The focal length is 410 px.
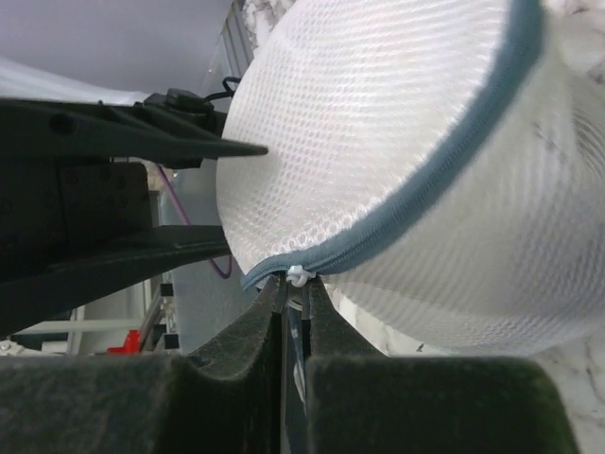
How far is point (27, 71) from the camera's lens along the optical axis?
1.429 ft

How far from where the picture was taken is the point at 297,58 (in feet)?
0.54

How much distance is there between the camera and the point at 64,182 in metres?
0.18

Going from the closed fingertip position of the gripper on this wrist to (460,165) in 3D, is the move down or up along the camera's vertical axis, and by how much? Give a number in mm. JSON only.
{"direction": "up", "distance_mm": 36}

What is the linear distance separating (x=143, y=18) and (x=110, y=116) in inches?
23.64

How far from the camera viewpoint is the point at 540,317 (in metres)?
0.16

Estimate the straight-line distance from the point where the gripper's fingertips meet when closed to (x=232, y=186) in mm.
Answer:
56

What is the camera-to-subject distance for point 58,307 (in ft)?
0.54

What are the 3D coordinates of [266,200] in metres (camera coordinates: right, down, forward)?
(-0.014, -0.010, 0.157)

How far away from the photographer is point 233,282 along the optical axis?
59.2cm

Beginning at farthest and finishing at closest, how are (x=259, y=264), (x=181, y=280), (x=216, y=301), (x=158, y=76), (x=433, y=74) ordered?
(x=181, y=280) > (x=158, y=76) > (x=216, y=301) > (x=259, y=264) > (x=433, y=74)

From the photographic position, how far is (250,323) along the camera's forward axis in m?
0.10

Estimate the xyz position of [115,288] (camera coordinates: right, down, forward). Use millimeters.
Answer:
(-78, 26, 174)

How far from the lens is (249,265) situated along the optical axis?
0.15 metres

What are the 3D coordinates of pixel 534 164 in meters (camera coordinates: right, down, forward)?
(0.068, -0.019, 0.118)

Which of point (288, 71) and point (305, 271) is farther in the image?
point (288, 71)

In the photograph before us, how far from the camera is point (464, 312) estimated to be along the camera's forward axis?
14.4cm

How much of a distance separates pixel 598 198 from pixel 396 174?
0.255 ft

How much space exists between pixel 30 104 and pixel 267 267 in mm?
107

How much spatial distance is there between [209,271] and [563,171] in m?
0.62

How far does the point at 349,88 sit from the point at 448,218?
0.185ft

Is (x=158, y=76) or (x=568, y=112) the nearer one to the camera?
(x=568, y=112)

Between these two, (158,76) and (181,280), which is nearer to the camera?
(158,76)

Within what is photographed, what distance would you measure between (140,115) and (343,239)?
0.14 metres

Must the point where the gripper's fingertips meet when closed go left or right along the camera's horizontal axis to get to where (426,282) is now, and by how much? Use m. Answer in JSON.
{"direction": "right", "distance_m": 0.043}

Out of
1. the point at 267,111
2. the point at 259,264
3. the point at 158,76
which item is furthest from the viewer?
the point at 158,76

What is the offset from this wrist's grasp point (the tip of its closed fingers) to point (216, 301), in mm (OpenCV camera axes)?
(-134, 98, 503)
